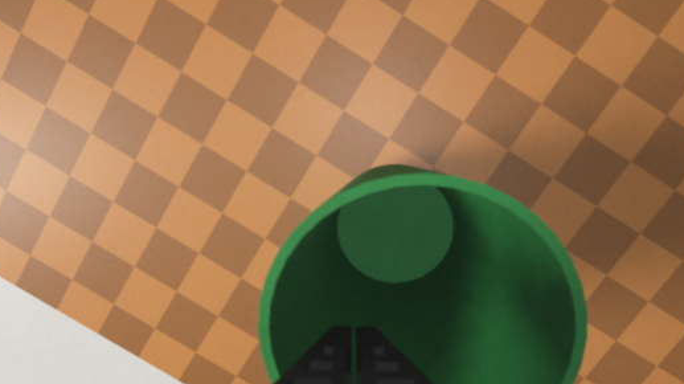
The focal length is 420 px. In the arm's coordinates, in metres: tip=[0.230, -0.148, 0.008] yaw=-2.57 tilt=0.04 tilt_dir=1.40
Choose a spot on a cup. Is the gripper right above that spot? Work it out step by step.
Cup: pixel (433, 286)
Spot straight below the gripper: (357, 246)
Offset right in the picture ≈ 0.034 m
Offset up in the picture ≈ -0.014 m
Picture right, in the arm's axes = (cos(yaw), sin(yaw)) = (cos(-2.57), sin(-2.57)) = (-0.841, -0.541)
Picture up, in the arm's axes = (-sin(yaw), cos(yaw)) = (0.541, -0.841)
Move = offset right * picture right + offset up * picture up = 0.034 * (-0.841, -0.541) + (-0.014) * (0.541, -0.841) = (-0.036, -0.007) m
Target = tip + move = (0.230, -0.148) + (-0.036, -0.007) = (0.194, -0.155) m
Distance to move = sqrt((-0.036)^2 + (-0.007)^2) = 0.037 m
Lined up (within 0.02 m)? 0.037 >= 0.02, so no
